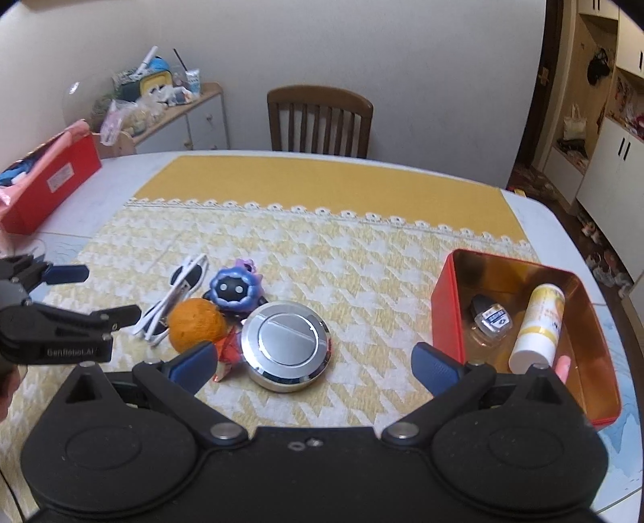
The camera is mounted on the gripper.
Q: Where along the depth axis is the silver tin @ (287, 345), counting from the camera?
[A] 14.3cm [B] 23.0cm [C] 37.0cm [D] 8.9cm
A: B
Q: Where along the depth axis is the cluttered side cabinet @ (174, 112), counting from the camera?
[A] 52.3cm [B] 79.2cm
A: B
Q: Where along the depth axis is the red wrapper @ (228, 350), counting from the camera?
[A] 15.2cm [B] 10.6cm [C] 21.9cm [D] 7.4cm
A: C
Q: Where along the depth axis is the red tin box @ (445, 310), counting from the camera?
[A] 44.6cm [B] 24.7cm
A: B
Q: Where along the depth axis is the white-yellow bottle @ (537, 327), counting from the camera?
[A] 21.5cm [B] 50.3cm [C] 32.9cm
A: A
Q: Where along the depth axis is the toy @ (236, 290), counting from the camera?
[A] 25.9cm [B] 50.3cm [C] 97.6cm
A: A
